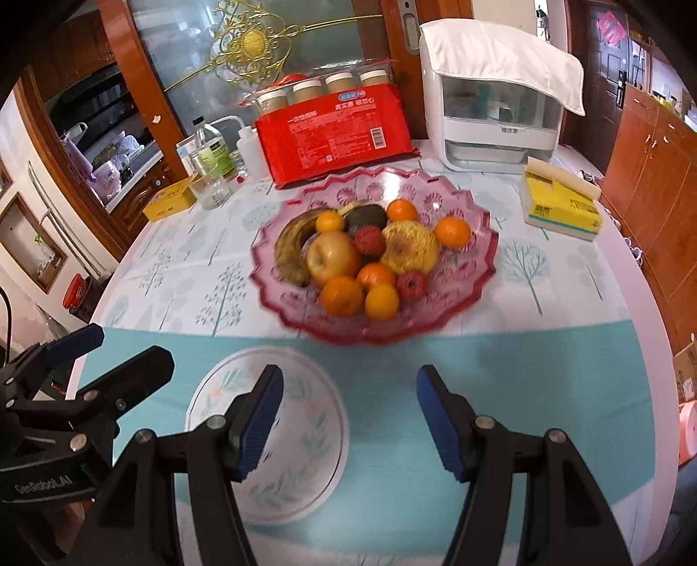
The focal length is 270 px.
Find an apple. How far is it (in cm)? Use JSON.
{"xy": [332, 256], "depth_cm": 26.6}
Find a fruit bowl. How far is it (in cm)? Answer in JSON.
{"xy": [458, 277], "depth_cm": 25.6}
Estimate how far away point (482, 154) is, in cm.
39.2
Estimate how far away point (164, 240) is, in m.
0.507
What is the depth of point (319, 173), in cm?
46.3
